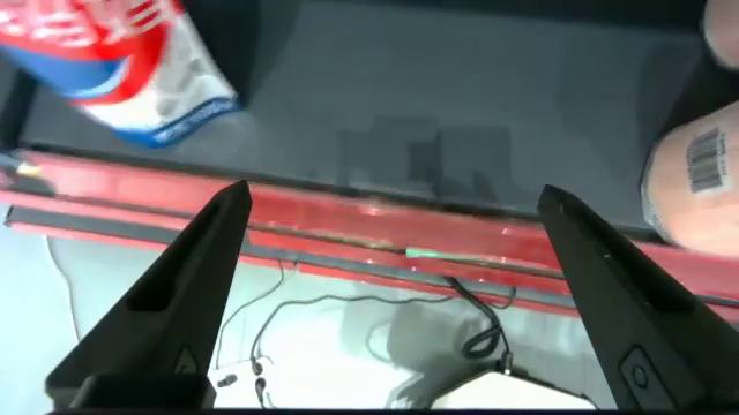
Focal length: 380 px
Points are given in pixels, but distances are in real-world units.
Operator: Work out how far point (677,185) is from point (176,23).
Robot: 26.4 cm
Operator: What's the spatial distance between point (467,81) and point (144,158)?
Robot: 22.4 cm
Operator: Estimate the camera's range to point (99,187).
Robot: 27.4 cm
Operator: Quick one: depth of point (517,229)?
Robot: 23.3 cm
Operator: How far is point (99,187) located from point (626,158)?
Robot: 35.8 cm
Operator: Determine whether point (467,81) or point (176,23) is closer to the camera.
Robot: point (176,23)
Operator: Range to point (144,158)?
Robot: 25.8 cm
